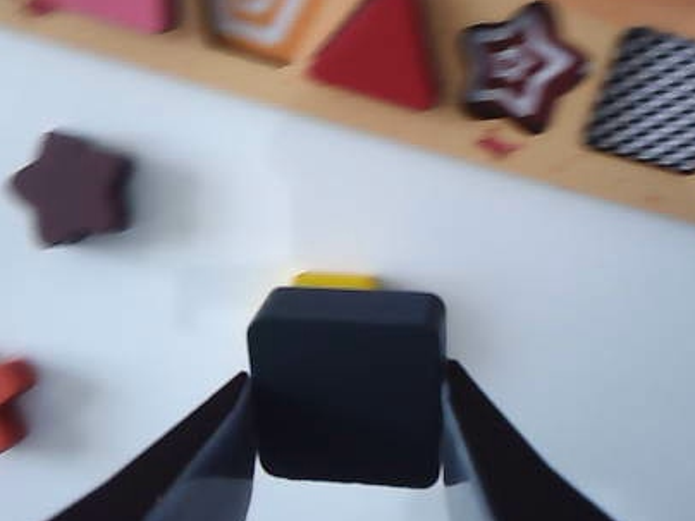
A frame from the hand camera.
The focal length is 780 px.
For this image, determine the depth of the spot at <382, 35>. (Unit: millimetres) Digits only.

205

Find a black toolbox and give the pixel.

black toolbox not found

